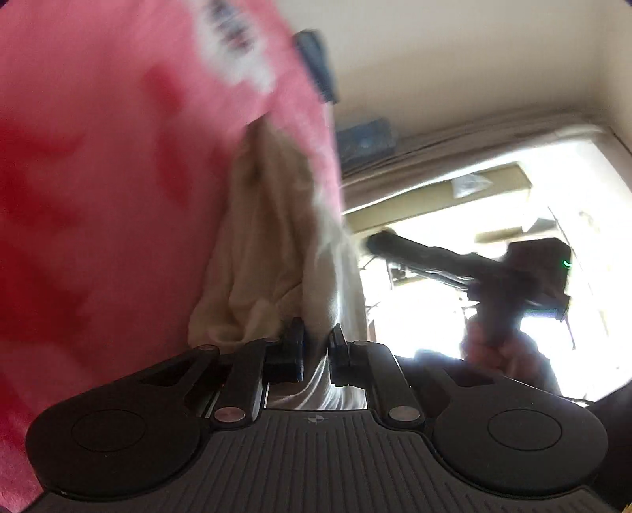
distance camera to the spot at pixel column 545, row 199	2.1m
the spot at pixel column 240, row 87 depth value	0.3m
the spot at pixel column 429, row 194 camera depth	1.9m
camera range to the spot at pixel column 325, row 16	1.2m
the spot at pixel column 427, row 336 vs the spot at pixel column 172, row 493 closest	The spot at pixel column 172, row 493
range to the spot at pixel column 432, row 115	1.7m
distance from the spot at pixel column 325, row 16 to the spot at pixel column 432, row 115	0.9m
